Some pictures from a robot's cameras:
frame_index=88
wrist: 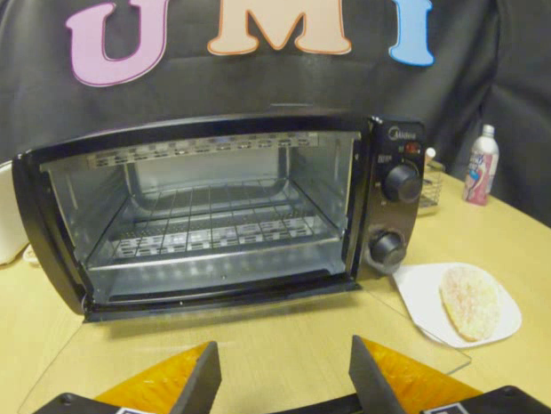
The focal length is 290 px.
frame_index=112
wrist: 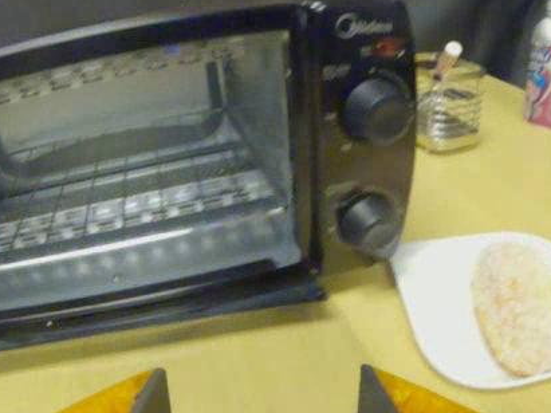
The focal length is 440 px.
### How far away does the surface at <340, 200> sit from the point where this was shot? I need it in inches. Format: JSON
{"answer_in": 9.4}

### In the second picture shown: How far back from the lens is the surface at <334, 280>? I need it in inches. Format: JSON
{"answer_in": 11.7}

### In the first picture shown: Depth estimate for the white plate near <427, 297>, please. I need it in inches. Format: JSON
{"answer_in": 10.5}

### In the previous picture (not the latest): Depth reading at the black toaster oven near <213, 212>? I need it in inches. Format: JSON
{"answer_in": 15.6}

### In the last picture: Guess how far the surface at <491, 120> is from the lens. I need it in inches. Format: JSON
{"answer_in": 21.8}

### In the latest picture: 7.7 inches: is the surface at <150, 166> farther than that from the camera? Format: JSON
{"answer": true}

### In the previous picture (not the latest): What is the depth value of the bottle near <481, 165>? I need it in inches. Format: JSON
{"answer_in": 19.9}

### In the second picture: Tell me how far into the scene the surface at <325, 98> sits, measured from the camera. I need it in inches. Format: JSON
{"answer_in": 7.9}

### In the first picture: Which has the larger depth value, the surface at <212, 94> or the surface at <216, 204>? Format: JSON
{"answer": "surface at <212, 94>"}

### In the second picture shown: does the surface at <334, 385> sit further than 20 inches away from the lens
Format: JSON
{"answer": false}

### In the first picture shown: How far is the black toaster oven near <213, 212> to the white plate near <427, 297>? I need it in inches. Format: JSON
{"answer_in": 11.7}

